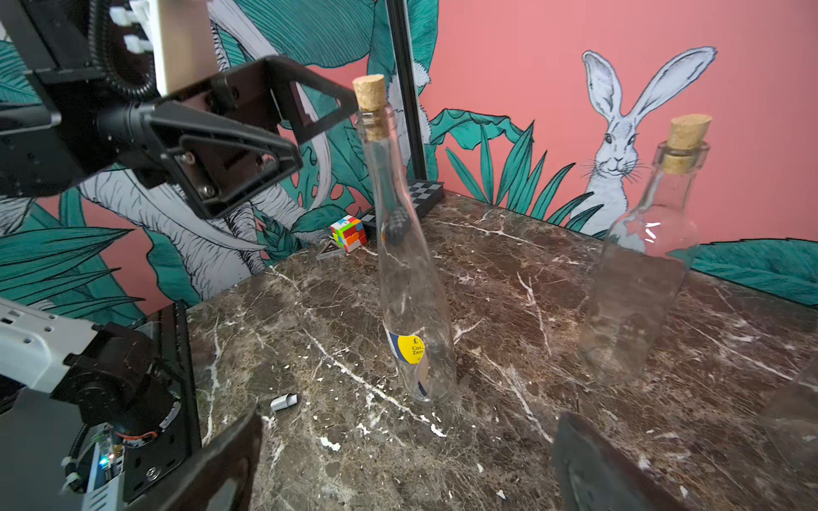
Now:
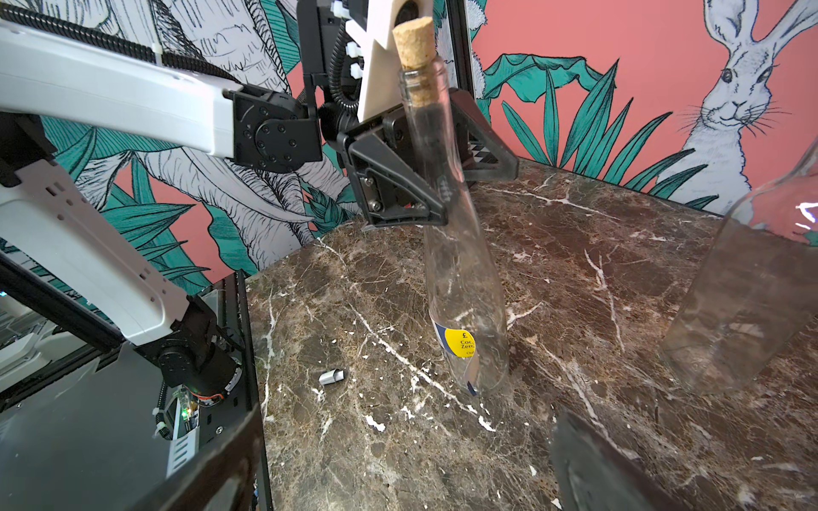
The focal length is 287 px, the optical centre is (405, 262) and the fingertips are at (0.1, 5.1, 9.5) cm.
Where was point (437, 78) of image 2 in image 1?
[388, 119]
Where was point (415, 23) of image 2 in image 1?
[370, 77]
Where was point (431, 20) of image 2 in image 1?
[383, 76]
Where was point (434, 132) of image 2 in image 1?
[386, 161]
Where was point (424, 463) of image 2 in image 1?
[379, 475]
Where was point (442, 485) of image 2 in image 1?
[398, 494]
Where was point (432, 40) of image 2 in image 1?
[384, 91]
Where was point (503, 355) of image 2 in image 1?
[451, 366]
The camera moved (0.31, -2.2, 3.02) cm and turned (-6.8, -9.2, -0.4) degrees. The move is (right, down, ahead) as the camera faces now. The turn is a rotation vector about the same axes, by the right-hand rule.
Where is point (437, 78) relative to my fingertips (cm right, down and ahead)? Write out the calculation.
Match in image 1: (388, 119)
Lens distortion: small
Without the rotation = (388, 119) rotated by (6.8, 9.2, 0.4) degrees = (436, 73)
Shift in y = 73 - 78 = -5 px, too small to triangulate
Depth by eye ≈ 16.0 cm
Right of the camera ≈ 1.8 cm
Down from the camera ≈ -9.6 cm
Offset = (right, down, depth) - fingertips = (1.8, -9.6, 16.0) - (0.1, 5.1, 9.5) = (1.7, -14.7, 6.5) cm
Between the fingers? no
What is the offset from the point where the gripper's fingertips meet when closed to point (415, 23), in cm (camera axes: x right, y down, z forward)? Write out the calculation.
Match in image 1: (370, 77)
Lens distortion: small
Without the rotation = (370, 77) rotated by (6.8, 9.2, 0.4) degrees = (417, 26)
Shift in y = 26 - 23 = 3 px, too small to triangulate
Depth by eye ≈ 14.9 cm
Right of the camera ≈ 0.5 cm
Down from the camera ≈ -11.6 cm
Offset = (right, down, depth) - fingertips = (0.5, -11.6, 14.9) - (0.1, 5.1, 9.5) = (0.4, -16.7, 5.4) cm
Between the fingers? no
